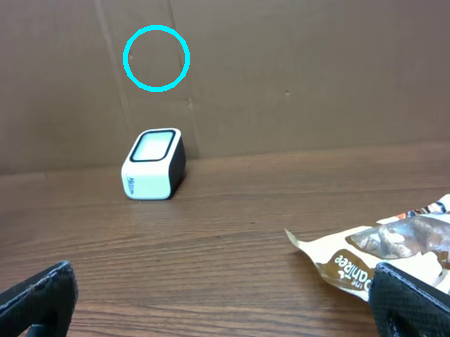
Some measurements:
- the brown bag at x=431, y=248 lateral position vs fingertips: 7.9 inches right
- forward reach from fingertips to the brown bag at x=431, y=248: 6.2 inches
